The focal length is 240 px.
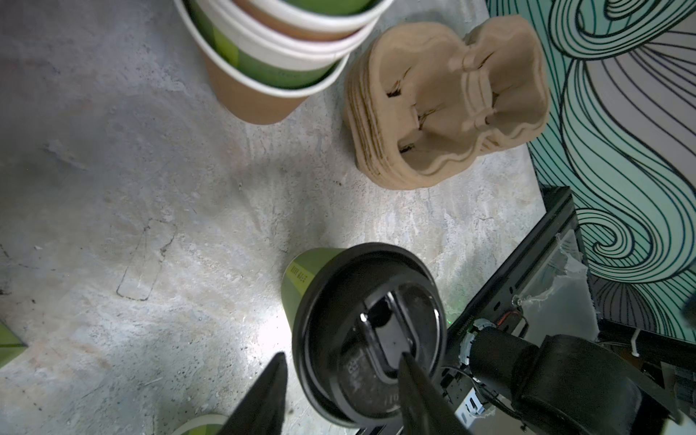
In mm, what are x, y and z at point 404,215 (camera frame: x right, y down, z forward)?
(68, -9, 271)

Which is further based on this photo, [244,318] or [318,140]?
[318,140]

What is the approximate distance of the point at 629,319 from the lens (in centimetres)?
45.9

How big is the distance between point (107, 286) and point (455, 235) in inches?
13.07

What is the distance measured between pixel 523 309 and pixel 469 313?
116 millimetres

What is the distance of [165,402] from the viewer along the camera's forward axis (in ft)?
0.592

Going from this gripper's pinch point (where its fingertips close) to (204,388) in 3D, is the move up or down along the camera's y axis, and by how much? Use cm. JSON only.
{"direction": "down", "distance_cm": 7.0}

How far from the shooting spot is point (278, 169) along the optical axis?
0.211m

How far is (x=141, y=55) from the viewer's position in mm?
168

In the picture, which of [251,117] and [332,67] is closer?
[332,67]

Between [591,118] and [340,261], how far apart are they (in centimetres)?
46.3

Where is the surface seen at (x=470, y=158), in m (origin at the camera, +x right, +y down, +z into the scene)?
(0.105, -0.050, 0.200)

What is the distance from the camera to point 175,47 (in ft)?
0.580

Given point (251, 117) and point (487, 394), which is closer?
point (251, 117)

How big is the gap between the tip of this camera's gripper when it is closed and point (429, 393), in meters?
0.035

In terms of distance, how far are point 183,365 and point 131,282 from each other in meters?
0.069

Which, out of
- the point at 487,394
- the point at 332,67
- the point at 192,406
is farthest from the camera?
the point at 487,394

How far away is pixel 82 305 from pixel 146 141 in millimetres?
110

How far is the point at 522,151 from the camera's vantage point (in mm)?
361

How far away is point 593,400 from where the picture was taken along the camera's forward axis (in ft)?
0.619

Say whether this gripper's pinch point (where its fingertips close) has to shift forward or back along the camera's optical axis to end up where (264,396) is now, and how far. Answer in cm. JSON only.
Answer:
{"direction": "back", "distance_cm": 2.4}

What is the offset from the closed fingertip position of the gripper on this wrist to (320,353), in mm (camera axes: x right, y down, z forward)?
(-9, 2, 13)

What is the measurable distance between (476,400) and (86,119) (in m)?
0.479

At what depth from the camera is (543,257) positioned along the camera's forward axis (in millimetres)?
388

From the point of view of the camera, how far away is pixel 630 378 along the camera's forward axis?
194 mm

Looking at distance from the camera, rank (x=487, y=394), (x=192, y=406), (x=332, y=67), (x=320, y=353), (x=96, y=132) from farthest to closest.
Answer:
(x=487, y=394) → (x=192, y=406) → (x=96, y=132) → (x=332, y=67) → (x=320, y=353)

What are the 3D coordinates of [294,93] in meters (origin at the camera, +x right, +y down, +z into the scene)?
(-0.024, -0.061, 0.122)
